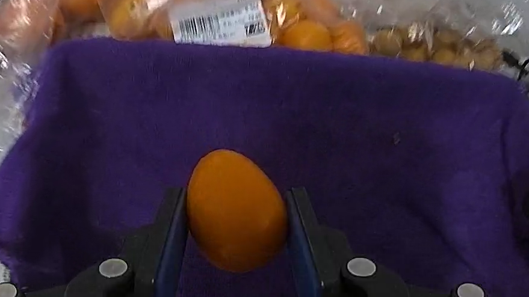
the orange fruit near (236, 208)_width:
29 mm
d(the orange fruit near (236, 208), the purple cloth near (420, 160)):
158 mm
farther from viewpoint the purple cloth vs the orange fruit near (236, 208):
The purple cloth
